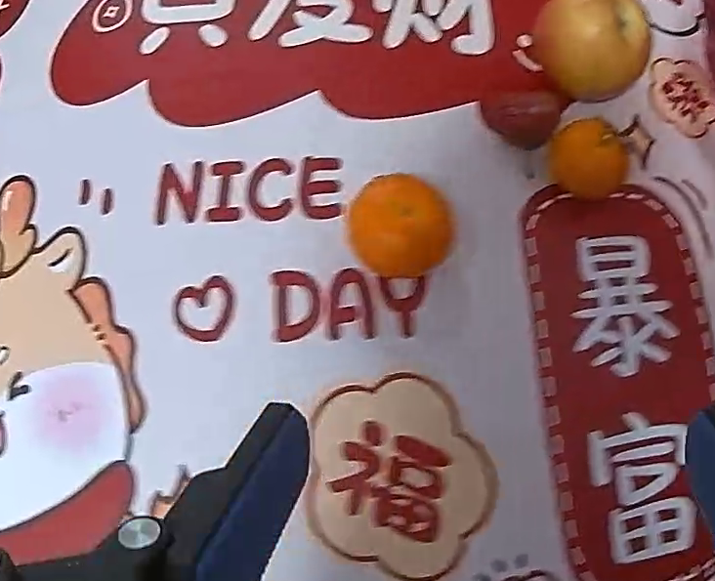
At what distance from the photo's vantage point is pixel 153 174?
0.287 metres

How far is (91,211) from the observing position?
281mm

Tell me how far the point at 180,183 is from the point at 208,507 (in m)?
0.223

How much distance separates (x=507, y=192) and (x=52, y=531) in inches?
10.89

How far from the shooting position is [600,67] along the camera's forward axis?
0.260 m

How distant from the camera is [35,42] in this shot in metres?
0.310

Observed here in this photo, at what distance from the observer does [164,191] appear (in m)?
0.284

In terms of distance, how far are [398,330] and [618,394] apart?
10.8 cm

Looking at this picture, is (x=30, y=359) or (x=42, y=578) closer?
(x=42, y=578)

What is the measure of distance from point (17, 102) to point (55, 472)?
7.96 inches

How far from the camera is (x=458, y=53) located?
0.307 meters

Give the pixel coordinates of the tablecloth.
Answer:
(33,183)

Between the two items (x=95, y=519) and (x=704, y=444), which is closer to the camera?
(x=704, y=444)

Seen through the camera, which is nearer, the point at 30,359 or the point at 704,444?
the point at 704,444

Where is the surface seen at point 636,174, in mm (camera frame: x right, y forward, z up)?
(146, 289, 62)

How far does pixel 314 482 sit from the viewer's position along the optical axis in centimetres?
25.0

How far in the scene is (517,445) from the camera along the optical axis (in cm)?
25.4

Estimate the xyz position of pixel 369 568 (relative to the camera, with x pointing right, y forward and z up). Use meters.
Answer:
(0.001, 0.240, -0.119)
